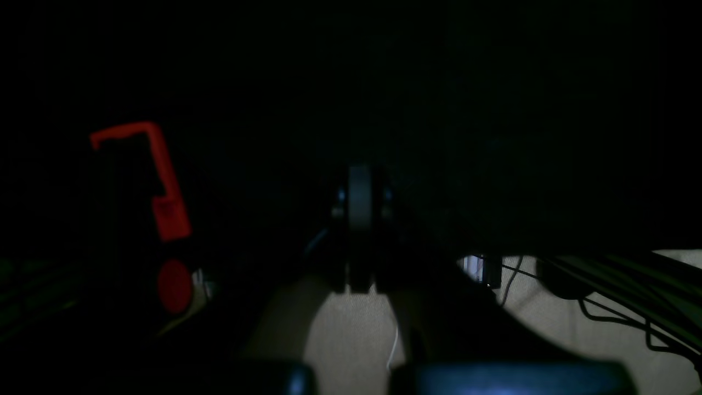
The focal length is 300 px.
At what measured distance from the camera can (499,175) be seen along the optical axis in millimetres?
151

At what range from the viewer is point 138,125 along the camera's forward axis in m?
0.134

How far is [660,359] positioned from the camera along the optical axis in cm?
101.2

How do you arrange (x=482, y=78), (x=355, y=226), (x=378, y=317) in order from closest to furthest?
1. (x=355, y=226)
2. (x=482, y=78)
3. (x=378, y=317)

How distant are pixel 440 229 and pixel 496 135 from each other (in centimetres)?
5.4

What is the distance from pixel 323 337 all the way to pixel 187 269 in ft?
3.004

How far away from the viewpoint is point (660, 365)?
1016 mm

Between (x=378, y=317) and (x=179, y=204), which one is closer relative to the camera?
(x=179, y=204)

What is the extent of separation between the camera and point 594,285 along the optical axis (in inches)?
16.41

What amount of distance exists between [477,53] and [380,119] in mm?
55

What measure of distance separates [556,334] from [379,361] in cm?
59.9

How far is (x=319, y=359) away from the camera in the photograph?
96.6 centimetres

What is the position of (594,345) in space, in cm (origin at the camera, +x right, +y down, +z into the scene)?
(81.1, 49.2, 100.1)

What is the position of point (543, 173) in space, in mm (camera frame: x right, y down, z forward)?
(95, -14, 151)

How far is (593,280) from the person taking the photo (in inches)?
16.47

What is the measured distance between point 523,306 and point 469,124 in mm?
1032

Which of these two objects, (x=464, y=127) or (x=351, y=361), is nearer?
(x=464, y=127)

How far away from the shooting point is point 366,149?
0.478 ft

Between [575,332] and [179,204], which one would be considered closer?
[179,204]

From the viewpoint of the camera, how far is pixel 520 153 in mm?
149

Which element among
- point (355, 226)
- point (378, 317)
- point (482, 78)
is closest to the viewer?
point (355, 226)

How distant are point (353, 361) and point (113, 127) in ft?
3.284

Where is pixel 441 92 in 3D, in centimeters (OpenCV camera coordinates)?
(4.1, -5.2, 14.3)
